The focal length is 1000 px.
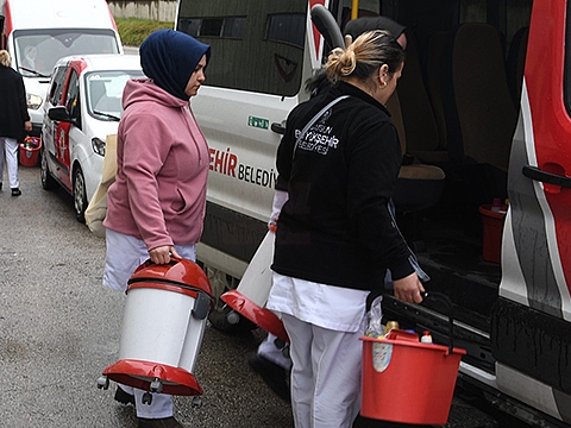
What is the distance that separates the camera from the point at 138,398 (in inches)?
183

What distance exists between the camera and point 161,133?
442cm

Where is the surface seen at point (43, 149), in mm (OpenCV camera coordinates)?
(-3173, -850, 13067)

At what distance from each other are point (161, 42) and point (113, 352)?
7.57ft

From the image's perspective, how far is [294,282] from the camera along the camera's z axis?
12.3 feet

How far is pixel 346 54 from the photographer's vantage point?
11.8ft

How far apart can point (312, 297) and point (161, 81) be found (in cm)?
140

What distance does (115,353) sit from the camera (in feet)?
19.8

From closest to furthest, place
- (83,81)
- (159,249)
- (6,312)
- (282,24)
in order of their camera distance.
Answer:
(159,249), (282,24), (6,312), (83,81)

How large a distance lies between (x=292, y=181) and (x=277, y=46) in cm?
174

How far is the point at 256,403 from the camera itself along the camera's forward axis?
209 inches

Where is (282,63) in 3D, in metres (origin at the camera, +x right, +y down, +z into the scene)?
(-0.02, -0.79, 5.24)

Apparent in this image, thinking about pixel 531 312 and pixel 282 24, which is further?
pixel 282 24

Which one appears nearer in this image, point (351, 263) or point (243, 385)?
point (351, 263)

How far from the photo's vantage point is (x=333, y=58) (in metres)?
3.65

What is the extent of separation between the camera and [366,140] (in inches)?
137

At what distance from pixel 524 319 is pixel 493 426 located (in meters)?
1.51

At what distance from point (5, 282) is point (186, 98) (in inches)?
153

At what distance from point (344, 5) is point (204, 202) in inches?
45.8

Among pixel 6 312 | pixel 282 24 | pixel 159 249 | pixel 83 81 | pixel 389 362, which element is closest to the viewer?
pixel 389 362

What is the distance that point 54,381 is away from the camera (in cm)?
556

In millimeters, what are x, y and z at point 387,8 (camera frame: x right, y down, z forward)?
(563, -1136, 5555)
